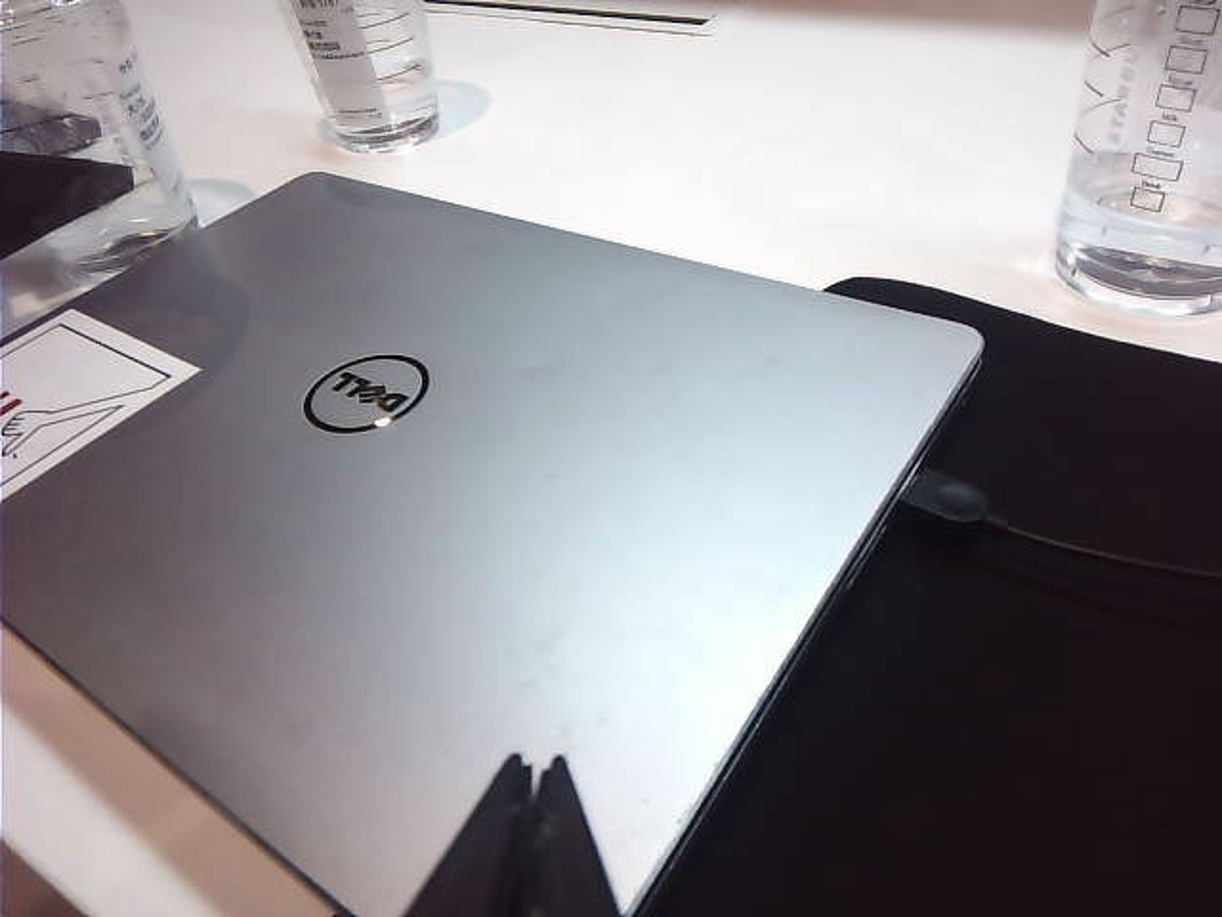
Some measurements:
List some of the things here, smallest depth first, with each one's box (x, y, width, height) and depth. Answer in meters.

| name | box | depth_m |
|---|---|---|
| black desk mat | [640, 279, 582, 638] | 0.194 |
| black usb cable | [901, 468, 321, 115] | 0.230 |
| silver laptop | [2, 176, 979, 741] | 0.244 |
| clear plastic cup | [1056, 0, 166, 315] | 0.290 |
| clear plastic cup | [0, 0, 195, 273] | 0.358 |
| clear plastic cup | [283, 0, 156, 153] | 0.454 |

